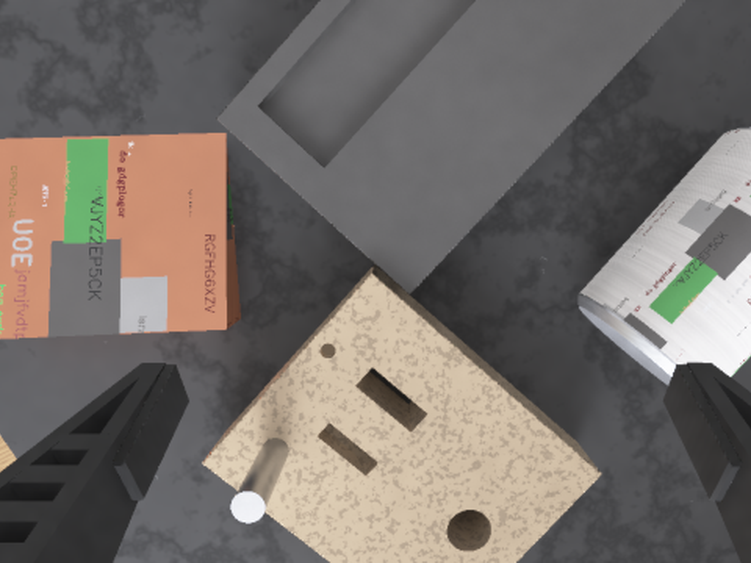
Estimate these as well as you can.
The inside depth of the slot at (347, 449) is 12 mm.
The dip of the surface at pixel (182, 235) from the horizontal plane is 15°.
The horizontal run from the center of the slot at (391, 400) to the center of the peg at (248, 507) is 61 mm.
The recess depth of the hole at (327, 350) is 5 mm.
